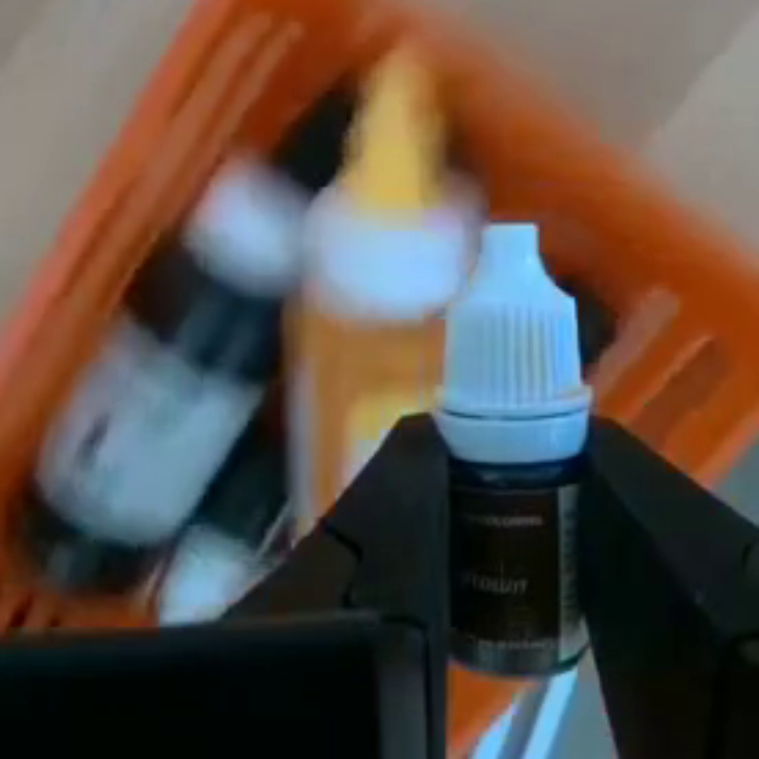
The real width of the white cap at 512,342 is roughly 1.4 cm.
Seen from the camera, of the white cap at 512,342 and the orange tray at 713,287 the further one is the orange tray.
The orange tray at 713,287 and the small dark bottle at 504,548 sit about 8.0 cm from each other.
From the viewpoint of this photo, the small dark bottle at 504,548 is 8.9 cm away.
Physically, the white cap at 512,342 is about 2.5 cm in length.
